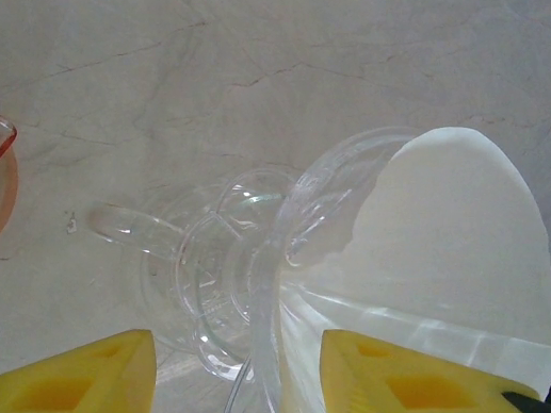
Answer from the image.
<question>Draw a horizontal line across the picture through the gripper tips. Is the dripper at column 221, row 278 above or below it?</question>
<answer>In the picture, the dripper at column 221, row 278 is above the gripper tips.</answer>
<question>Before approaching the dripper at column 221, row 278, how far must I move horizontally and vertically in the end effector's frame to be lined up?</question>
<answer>The in-plane displacement from the gripper axis to the dripper at column 221, row 278 amounts to 0.010 m left and 0.102 m down.</answer>
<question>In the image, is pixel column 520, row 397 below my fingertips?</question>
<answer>Yes.</answer>
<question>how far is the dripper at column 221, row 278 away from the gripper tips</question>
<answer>The fingertips are 0.190 m from the dripper at column 221, row 278.</answer>
